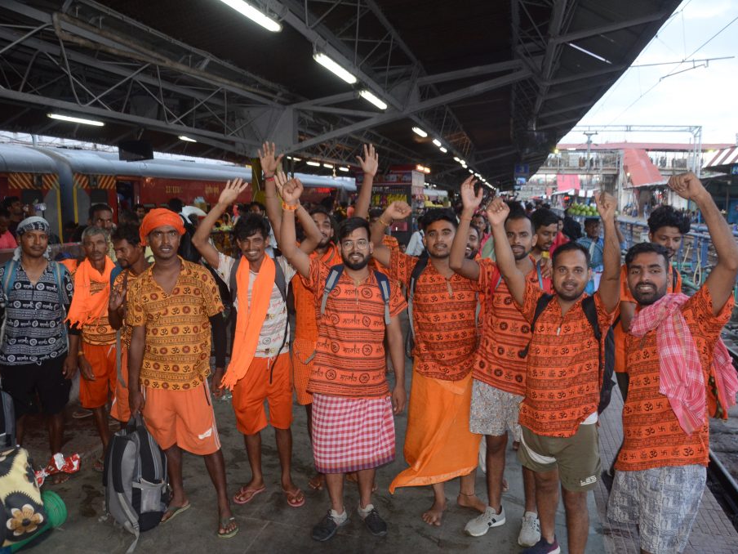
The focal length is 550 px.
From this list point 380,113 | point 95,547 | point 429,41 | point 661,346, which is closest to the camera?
point 661,346

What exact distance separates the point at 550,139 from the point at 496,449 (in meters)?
17.3

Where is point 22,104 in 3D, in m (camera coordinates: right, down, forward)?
(-6.03, -2.99, 9.32)

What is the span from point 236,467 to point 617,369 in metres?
2.76

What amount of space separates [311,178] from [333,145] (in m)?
5.81

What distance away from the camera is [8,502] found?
1.70m

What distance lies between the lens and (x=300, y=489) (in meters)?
3.78

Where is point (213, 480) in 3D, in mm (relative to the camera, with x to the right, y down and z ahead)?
(-946, 1233, 3293)

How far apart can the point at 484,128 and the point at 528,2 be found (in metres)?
12.0

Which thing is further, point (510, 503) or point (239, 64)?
point (239, 64)

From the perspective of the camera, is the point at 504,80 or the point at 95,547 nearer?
the point at 95,547

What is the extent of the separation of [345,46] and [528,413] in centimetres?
658

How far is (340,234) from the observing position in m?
3.18

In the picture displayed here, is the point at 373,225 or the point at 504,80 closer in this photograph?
the point at 373,225

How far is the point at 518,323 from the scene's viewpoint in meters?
3.12

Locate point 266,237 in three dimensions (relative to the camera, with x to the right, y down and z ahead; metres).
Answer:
(-0.66, -0.26, 3.51)

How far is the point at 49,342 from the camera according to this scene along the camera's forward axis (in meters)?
3.62

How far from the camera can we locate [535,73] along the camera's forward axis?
8.83 metres

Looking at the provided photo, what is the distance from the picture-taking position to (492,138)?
2123 centimetres

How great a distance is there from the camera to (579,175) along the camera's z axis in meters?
69.3

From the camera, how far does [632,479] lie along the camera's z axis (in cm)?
266

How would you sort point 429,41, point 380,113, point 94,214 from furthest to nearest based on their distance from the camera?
1. point 380,113
2. point 429,41
3. point 94,214

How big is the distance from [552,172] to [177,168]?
64.5m
